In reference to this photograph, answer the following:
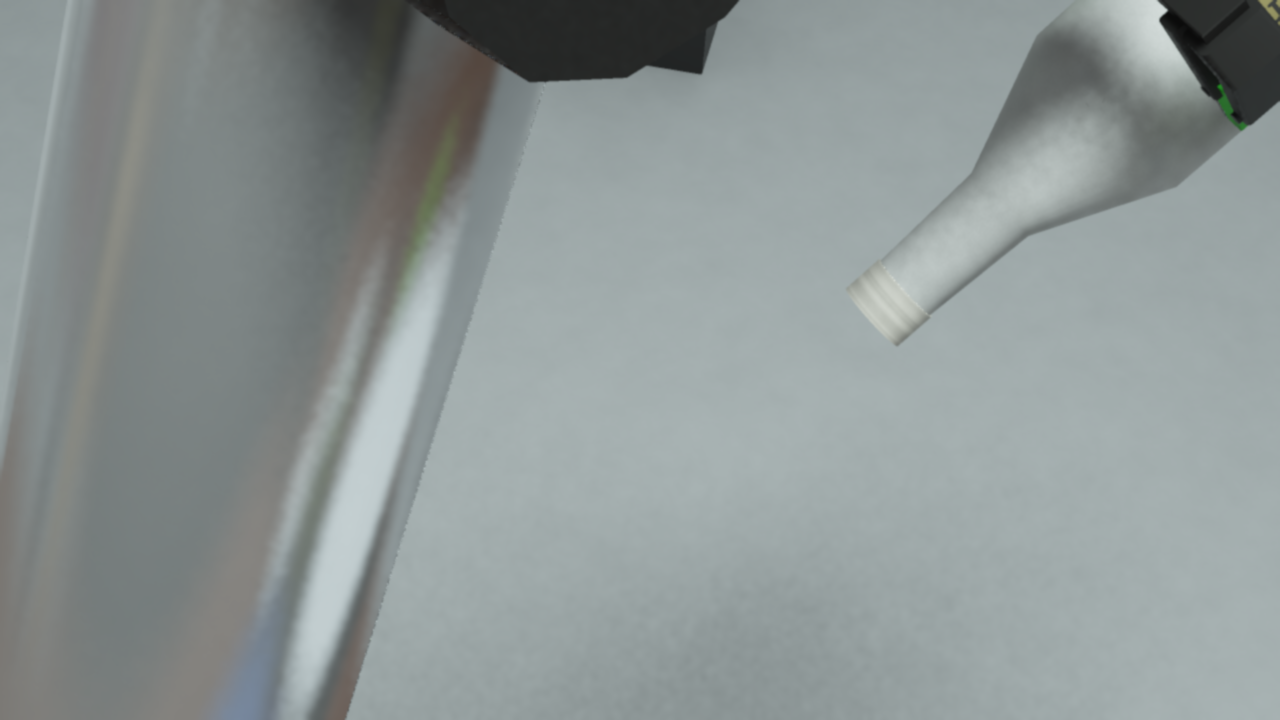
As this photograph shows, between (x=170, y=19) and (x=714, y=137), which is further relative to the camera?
(x=714, y=137)

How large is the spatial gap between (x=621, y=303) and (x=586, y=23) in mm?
1698

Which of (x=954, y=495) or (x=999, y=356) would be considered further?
(x=999, y=356)

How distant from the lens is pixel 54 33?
2.237 meters

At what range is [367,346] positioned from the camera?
0.261m

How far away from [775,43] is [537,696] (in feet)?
3.618

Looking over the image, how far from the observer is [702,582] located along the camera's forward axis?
1.654 metres

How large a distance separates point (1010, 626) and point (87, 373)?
57.95 inches

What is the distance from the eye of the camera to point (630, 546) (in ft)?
5.516

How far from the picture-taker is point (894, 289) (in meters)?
0.619

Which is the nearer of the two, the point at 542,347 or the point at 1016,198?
the point at 1016,198

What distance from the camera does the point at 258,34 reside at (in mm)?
229

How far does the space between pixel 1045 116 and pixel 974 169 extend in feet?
0.125

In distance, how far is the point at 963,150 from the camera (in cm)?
215.7

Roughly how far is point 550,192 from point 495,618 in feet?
2.106

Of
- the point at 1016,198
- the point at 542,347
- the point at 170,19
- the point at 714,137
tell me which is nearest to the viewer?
the point at 170,19

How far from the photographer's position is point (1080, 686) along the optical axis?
159.1 cm

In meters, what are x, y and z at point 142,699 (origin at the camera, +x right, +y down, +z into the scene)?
(-0.086, 0.059, 0.286)

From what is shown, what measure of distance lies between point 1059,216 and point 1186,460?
50.51 inches

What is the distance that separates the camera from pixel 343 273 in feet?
0.820

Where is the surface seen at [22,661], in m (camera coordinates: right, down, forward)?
(-0.108, 0.053, 0.289)

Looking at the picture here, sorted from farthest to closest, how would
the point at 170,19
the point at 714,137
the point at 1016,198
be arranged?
the point at 714,137, the point at 1016,198, the point at 170,19

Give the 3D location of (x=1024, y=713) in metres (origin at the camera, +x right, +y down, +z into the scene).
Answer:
(0.364, 0.335, 1.567)
